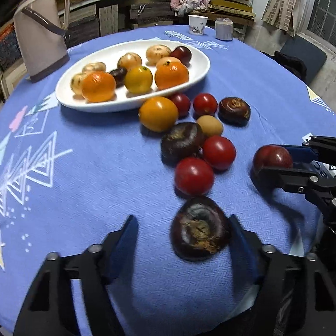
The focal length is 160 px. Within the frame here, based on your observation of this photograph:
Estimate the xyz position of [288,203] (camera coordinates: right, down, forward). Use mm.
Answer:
(119, 35, 122)

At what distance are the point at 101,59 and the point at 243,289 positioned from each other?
1.384ft

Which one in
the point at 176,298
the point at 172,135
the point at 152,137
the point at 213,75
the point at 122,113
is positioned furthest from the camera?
the point at 213,75

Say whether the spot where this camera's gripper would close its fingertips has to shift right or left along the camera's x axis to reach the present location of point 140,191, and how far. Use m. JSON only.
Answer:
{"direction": "left", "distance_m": 0.036}

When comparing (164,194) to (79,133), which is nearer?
(164,194)

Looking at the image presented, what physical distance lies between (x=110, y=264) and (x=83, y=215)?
0.075 meters

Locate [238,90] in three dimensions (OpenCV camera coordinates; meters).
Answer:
(0.113, -0.131, 0.223)

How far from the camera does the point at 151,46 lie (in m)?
0.231

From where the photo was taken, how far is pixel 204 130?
15.0 centimetres

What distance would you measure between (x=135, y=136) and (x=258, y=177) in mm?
130

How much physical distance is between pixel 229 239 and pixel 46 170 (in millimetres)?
203

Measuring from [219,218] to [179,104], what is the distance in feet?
0.413

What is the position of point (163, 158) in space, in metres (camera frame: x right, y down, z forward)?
(-0.004, -0.009, 0.154)

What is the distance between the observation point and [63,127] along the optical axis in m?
0.185

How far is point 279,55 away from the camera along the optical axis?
705 millimetres

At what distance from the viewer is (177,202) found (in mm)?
131

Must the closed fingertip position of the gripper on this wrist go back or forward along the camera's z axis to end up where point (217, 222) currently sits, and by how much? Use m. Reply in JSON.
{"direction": "back", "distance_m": 0.028}

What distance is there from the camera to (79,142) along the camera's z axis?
0.169m

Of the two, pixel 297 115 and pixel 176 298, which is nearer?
pixel 176 298

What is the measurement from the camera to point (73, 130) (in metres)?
0.180

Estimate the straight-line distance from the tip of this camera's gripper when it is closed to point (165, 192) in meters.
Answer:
0.026

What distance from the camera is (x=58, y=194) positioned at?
136 mm

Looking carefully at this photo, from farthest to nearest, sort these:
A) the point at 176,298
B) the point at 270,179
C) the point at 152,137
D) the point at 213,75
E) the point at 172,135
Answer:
the point at 213,75 > the point at 152,137 > the point at 172,135 > the point at 270,179 > the point at 176,298

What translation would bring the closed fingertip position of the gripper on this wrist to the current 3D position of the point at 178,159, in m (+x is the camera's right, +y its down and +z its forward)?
(-0.003, -0.049, 0.007)

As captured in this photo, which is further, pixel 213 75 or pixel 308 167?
pixel 213 75

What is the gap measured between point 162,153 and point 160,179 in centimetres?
2.3

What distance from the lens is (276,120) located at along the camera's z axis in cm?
18.8
